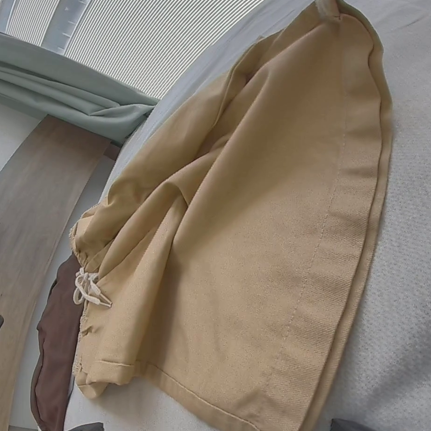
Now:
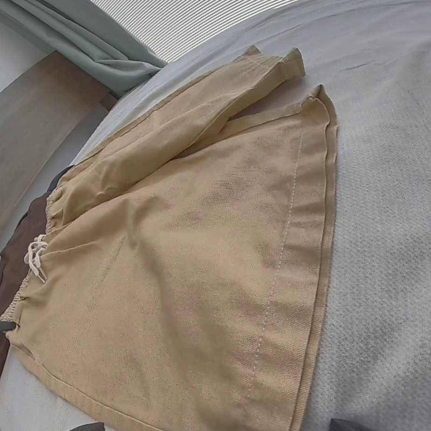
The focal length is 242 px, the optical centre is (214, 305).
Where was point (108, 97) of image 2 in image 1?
[111, 147]
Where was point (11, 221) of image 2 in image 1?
[44, 289]
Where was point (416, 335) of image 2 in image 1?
moved
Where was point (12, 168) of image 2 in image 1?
[34, 236]
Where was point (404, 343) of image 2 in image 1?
moved
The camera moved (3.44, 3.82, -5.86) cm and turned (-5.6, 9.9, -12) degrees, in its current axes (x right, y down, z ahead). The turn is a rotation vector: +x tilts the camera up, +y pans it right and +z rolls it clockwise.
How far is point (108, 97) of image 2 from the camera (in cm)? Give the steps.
In image 1: (111, 147)
Lens distortion: too large to triangulate
Depth ≈ 99.3 cm
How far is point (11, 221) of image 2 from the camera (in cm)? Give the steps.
In image 1: (44, 289)
Lens distortion: too large to triangulate
Depth ≈ 74.8 cm
